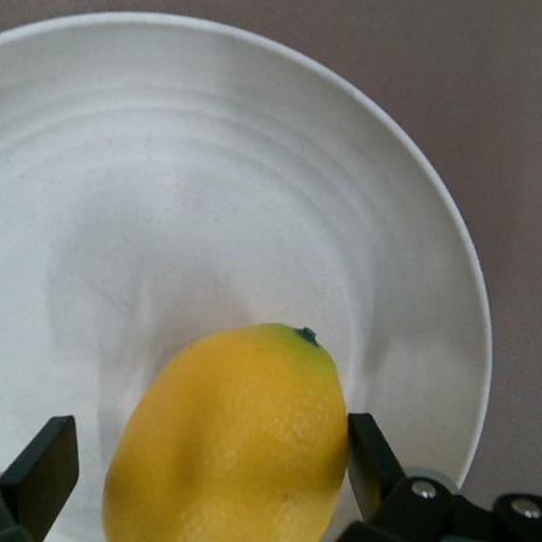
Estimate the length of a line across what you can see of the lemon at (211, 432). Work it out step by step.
True size ≈ 6.5 cm
Edge pixels: (123, 432), (346, 432)
Apparent size = 346 - 123 = 223 px
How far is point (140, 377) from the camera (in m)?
0.17
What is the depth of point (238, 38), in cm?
13.2
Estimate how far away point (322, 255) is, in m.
0.17
